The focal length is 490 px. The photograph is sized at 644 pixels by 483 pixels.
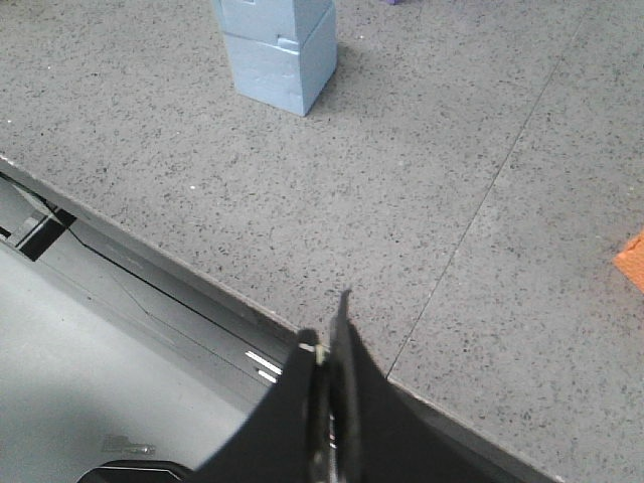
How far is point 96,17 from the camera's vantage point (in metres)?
0.443

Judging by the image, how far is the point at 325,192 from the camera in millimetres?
341

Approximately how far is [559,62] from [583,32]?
46mm

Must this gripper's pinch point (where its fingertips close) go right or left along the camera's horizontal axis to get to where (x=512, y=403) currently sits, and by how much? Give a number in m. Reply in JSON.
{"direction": "right", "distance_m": 0.101}

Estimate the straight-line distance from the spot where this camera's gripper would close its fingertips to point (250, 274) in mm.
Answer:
200

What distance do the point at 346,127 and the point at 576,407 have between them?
23.1 cm

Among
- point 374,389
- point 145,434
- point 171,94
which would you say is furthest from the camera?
point 145,434

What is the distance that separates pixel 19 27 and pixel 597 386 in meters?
0.519

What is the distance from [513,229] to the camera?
1.053 feet

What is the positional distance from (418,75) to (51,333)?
1164 mm

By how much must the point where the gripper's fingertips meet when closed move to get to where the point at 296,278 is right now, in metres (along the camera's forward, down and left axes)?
(0.192, -0.002, 0.017)

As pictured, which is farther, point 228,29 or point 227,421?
point 227,421

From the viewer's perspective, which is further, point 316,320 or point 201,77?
point 201,77

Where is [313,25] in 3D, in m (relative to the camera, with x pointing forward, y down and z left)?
(0.334, -0.137, 0.004)

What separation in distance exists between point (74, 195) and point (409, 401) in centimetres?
25.9

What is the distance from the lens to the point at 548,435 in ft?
0.850

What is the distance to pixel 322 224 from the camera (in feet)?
1.075

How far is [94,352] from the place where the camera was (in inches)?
47.00

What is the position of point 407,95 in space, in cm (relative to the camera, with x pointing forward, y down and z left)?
(38.5, -10.4, -6.8)

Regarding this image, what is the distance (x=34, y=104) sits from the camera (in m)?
0.392

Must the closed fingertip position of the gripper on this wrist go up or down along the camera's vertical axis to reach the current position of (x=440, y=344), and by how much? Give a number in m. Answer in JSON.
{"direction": "down", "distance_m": 0.034}

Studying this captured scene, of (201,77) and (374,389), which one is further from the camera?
(201,77)

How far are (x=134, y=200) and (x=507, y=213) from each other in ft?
0.826

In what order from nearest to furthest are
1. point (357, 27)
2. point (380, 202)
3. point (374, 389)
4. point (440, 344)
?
point (374, 389)
point (440, 344)
point (380, 202)
point (357, 27)

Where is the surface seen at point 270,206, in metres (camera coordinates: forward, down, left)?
(0.336, -0.016, 0.033)

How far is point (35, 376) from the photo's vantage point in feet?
3.835

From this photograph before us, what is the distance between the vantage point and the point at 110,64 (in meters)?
0.412
